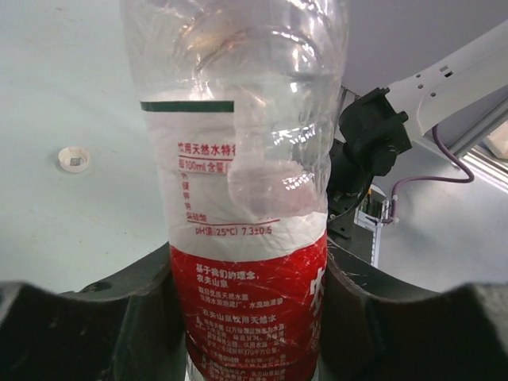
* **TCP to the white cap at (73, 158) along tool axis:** 0.18 m.
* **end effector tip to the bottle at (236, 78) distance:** 0.10 m.
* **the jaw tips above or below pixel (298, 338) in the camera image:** Above.
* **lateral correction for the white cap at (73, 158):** Left.
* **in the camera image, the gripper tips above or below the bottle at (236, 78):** Below.
